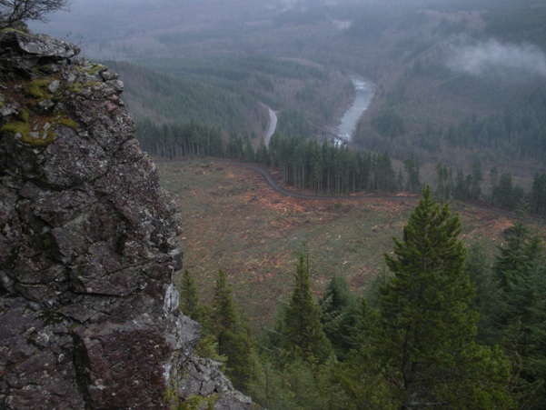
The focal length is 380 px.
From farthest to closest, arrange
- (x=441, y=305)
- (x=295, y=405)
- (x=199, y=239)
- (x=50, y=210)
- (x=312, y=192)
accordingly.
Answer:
(x=312, y=192) → (x=199, y=239) → (x=295, y=405) → (x=441, y=305) → (x=50, y=210)

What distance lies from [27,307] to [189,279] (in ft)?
61.2

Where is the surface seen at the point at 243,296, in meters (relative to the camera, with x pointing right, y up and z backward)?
(-3.00, -9.45, -39.28)

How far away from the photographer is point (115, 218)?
9.53 m

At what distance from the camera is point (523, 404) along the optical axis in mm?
14430

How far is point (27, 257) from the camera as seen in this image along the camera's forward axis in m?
8.77

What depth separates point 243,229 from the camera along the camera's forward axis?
5541cm

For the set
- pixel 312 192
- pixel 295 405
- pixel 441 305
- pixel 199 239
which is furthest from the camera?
pixel 312 192

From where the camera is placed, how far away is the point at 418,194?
2817 inches

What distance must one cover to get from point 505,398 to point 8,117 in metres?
15.9

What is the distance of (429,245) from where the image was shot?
13.8 meters

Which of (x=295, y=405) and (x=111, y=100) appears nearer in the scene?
(x=111, y=100)

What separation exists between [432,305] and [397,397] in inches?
146

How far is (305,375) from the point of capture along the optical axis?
1808 centimetres

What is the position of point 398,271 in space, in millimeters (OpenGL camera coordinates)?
(4796, -2537, -14586)

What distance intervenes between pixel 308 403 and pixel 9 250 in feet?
47.0

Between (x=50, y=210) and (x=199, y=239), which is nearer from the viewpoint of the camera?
(x=50, y=210)

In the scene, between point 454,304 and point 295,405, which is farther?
point 295,405

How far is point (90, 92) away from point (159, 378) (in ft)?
24.4

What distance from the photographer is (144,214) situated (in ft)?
32.4

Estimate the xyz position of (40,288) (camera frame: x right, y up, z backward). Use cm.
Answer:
(-541, -195, -888)

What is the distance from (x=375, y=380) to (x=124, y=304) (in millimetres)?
9491

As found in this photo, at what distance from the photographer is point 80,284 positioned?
9.13 meters
